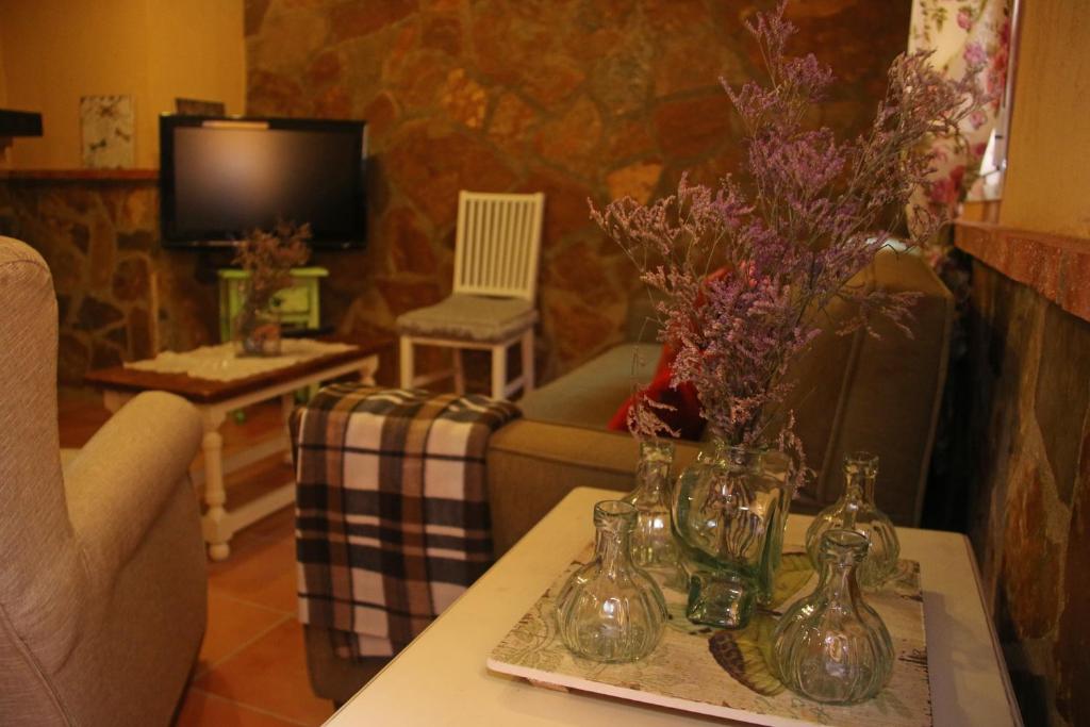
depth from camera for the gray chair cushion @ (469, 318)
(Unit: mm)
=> 4064
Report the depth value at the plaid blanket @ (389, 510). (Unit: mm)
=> 2191
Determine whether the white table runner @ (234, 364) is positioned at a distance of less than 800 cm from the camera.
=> Yes
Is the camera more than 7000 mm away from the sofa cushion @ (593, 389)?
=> No
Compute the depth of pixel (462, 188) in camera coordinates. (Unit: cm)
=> 451.7
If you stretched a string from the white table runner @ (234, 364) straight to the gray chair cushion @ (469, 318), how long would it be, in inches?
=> 36.4
